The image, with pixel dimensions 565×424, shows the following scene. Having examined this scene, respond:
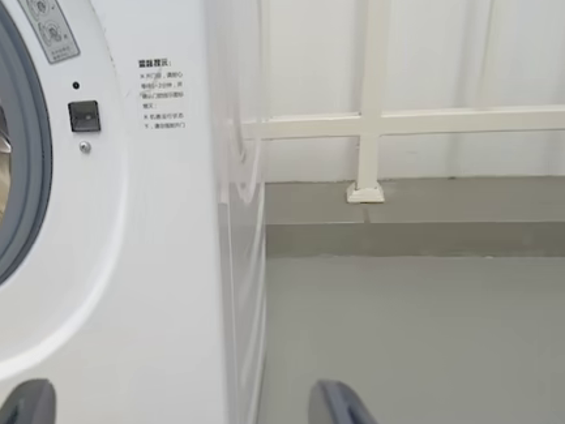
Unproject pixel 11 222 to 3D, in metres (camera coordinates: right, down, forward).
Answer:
(-0.206, 0.007, 0.466)

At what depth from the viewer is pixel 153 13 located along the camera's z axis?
15.60 inches

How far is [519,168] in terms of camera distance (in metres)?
1.366

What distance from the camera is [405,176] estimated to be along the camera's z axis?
136.8 cm

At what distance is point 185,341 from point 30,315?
136 mm

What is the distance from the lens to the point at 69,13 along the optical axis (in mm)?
413

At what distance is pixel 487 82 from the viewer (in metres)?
1.216

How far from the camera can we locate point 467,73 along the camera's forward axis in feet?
4.020

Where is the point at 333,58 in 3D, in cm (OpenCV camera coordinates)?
(8.3, -26.4, 119.8)

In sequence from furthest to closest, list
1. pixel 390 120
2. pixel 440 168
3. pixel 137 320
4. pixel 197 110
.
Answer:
1. pixel 440 168
2. pixel 390 120
3. pixel 137 320
4. pixel 197 110

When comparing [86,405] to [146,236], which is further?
[86,405]

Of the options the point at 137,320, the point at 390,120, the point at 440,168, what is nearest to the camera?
the point at 137,320

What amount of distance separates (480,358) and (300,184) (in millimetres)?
532

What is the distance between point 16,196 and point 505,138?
42.76 inches

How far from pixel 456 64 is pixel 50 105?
36.24 inches

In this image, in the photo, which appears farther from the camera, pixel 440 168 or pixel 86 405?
pixel 440 168

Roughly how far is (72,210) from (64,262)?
0.150ft

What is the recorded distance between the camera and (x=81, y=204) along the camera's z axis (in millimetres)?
462

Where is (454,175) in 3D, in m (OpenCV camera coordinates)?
(0.334, -0.065, 1.376)

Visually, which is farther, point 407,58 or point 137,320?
point 407,58

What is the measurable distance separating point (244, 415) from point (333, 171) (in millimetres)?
759

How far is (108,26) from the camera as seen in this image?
0.398m

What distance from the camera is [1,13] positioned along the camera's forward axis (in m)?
0.416
